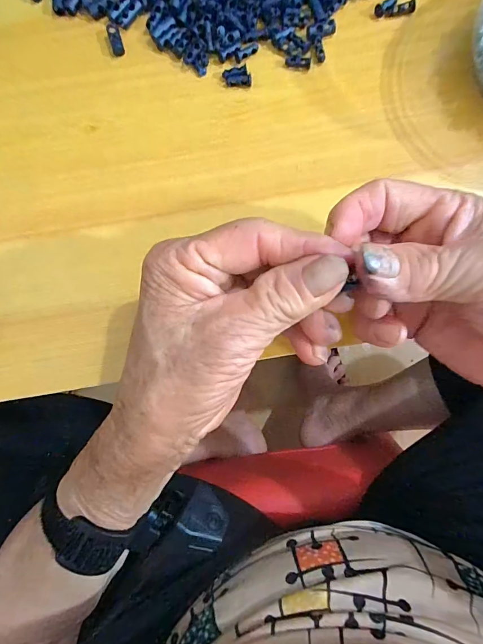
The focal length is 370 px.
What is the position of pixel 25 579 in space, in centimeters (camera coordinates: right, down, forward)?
(-12.4, 14.8, 21.1)

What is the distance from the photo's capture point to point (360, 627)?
21.1 cm

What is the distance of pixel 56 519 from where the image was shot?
19.5 centimetres

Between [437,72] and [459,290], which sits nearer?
[459,290]

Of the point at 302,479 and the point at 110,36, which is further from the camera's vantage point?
the point at 302,479

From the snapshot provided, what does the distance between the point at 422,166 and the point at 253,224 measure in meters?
0.155

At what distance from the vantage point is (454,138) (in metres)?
0.235

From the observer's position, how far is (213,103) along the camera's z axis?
0.244 metres

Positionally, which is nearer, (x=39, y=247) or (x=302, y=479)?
(x=39, y=247)

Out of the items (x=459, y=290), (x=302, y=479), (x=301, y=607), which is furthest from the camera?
(x=302, y=479)

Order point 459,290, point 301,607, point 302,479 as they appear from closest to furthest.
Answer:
point 459,290 < point 301,607 < point 302,479

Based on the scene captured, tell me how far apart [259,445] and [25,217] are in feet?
1.417

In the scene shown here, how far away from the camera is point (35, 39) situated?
0.817 ft

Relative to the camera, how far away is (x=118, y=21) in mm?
246

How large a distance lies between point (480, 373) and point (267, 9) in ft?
0.840

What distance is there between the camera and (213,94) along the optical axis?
0.245 m

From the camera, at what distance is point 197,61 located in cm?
24.2

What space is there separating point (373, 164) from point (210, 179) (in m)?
0.105

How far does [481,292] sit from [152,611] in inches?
12.81

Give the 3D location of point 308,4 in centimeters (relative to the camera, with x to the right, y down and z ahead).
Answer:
(4.4, -20.8, 24.0)

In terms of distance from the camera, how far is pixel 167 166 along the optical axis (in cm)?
24.1

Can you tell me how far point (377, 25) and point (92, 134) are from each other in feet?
0.664

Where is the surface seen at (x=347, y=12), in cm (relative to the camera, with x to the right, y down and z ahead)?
(7.0, -20.5, 24.3)
